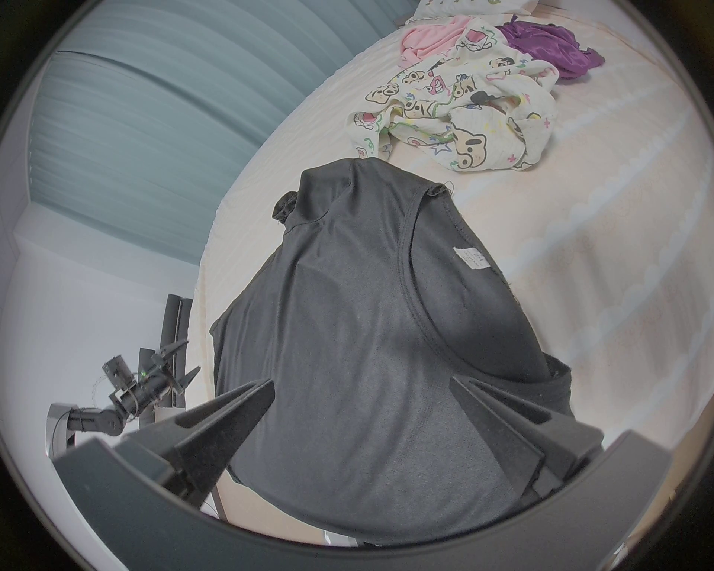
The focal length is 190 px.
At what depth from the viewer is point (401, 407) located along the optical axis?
141mm

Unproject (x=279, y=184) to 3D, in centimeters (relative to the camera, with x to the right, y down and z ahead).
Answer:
(-19.6, -25.8, 44.0)

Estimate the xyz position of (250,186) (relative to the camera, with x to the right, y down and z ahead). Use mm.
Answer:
(-427, -403, 667)

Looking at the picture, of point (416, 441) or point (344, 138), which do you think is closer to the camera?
point (416, 441)

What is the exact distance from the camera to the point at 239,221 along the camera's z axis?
1.929 ft

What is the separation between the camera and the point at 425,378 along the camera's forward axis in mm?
137

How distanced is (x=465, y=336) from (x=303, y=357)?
0.179 m

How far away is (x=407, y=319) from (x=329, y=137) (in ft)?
1.387

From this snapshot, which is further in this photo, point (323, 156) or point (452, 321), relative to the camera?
point (323, 156)

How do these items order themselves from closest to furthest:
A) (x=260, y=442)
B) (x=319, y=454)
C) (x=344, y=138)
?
(x=319, y=454) → (x=260, y=442) → (x=344, y=138)

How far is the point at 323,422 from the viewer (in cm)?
18.0

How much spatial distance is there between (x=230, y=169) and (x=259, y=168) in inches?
35.45

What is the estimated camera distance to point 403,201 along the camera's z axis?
0.594ft

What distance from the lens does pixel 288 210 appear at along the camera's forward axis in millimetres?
306

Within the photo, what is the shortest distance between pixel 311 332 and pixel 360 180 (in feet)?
0.645

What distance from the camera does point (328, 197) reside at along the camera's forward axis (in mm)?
267

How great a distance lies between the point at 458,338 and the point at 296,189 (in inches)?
15.47

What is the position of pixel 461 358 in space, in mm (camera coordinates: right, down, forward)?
(77, 53, 125)

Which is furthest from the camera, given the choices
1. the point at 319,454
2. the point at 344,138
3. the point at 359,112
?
the point at 344,138

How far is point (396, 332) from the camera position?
16.1cm

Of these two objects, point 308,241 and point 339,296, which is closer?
point 339,296

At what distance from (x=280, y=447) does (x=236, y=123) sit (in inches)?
65.26

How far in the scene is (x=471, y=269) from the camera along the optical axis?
136mm
